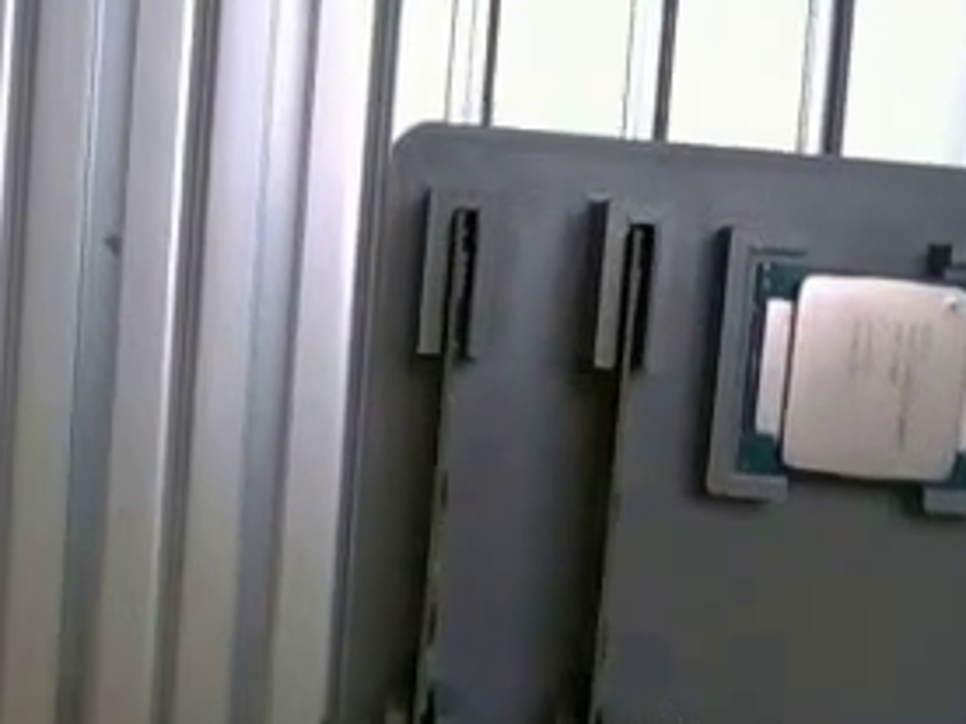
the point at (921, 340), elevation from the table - 0.9 inches
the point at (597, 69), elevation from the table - 0.0 inches
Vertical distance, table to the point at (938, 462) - 0.9 inches
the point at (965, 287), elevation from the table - 0.7 inches
